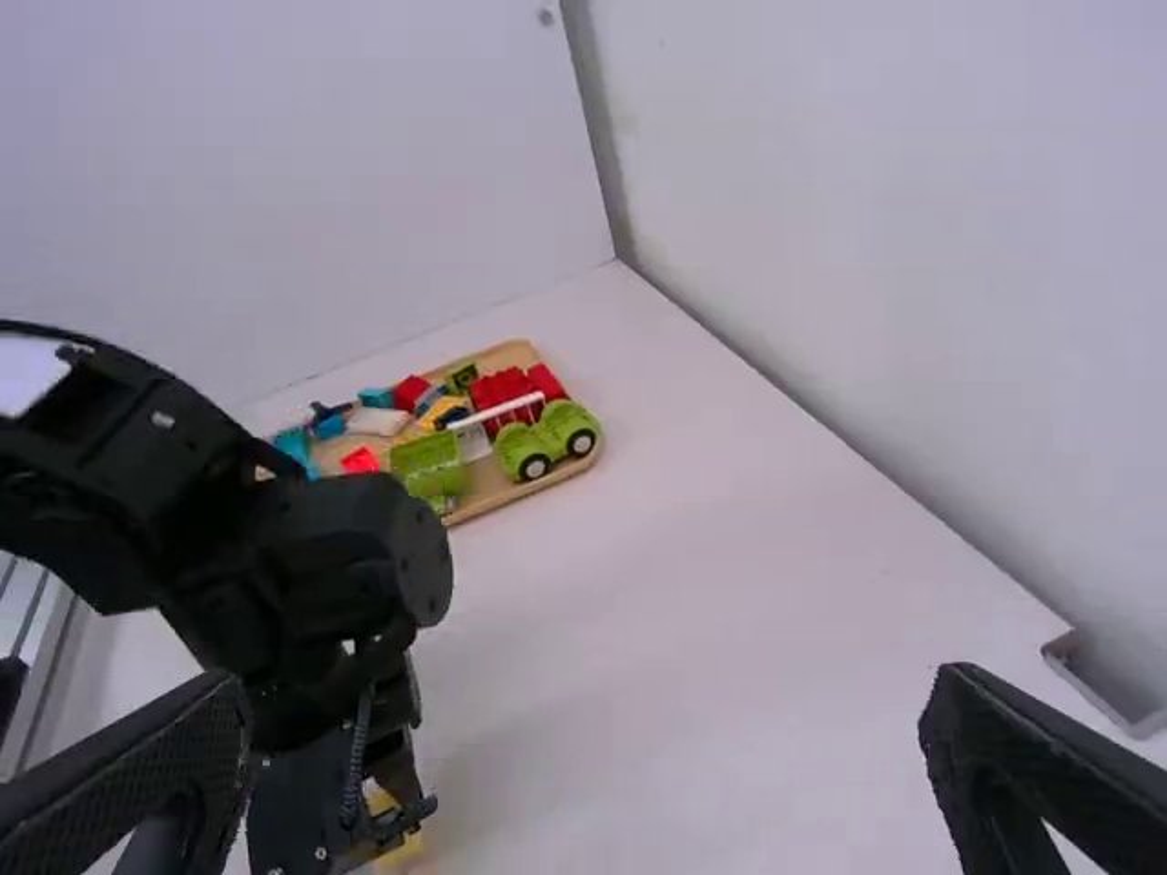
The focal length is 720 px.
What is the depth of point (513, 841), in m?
0.41
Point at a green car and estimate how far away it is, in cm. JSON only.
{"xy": [566, 432], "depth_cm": 64.5}
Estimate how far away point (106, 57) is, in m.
0.68
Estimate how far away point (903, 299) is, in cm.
50.0
